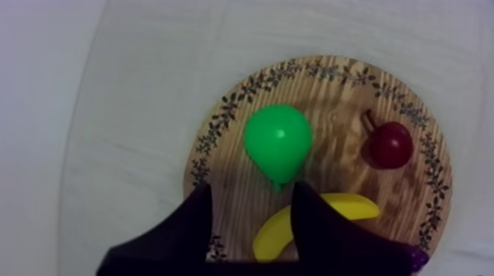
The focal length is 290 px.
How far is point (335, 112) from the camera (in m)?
0.319
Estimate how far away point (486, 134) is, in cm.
26.7
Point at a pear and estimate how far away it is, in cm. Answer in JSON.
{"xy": [278, 141], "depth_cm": 27.3}
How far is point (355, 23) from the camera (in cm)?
31.4
